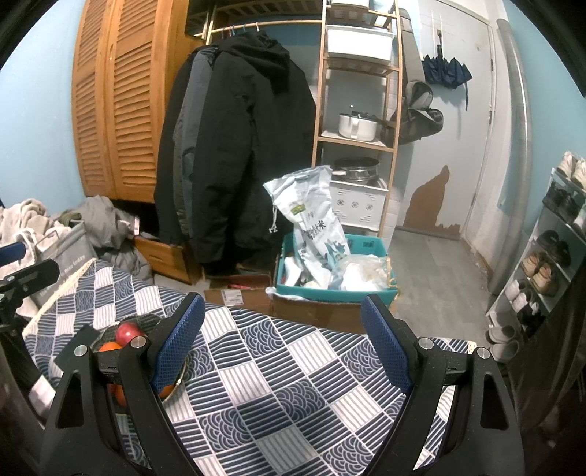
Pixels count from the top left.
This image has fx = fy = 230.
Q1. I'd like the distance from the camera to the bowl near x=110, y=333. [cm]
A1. 35.2 cm.

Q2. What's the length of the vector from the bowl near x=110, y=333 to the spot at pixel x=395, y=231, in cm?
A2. 178.5 cm.

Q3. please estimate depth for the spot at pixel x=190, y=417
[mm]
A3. 258 mm.

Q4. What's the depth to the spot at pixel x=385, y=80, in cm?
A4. 77.2 cm.

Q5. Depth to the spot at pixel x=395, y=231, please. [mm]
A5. 1605 mm.

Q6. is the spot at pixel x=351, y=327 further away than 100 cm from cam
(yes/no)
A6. No.

